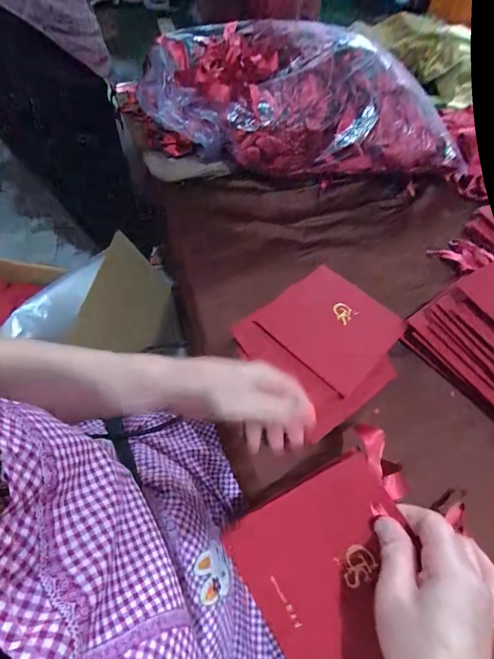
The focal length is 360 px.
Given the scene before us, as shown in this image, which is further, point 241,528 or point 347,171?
point 347,171

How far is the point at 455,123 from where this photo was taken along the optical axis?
2.102 feet

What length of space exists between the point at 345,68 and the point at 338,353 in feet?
1.411

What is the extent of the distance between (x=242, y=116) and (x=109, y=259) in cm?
39.1

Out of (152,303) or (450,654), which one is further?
(152,303)

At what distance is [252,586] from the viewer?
0.332 metres

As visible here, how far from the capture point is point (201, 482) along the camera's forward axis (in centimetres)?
39.7

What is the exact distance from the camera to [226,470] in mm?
419

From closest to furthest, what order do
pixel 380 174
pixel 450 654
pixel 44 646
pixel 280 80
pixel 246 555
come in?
pixel 44 646 < pixel 450 654 < pixel 246 555 < pixel 280 80 < pixel 380 174

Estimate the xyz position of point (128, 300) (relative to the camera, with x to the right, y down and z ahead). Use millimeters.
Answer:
(-275, -67, 846)

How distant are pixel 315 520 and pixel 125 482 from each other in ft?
0.568

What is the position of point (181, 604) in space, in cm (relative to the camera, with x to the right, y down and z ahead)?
(-4.2, 17.8, 23.6)

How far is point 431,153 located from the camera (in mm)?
572

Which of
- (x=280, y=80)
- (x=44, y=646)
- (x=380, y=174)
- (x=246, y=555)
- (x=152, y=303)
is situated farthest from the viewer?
(x=152, y=303)

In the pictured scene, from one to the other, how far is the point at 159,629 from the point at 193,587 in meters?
0.095

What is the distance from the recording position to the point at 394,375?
0.428 metres

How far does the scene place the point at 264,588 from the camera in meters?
0.328

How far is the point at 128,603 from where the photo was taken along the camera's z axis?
21.6cm

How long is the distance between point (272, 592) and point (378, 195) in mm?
552

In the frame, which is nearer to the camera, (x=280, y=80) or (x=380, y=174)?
(x=280, y=80)

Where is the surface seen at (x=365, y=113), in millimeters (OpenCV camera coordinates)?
(178, -323, 545)

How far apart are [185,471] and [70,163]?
41.44 inches

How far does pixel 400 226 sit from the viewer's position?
0.574 m
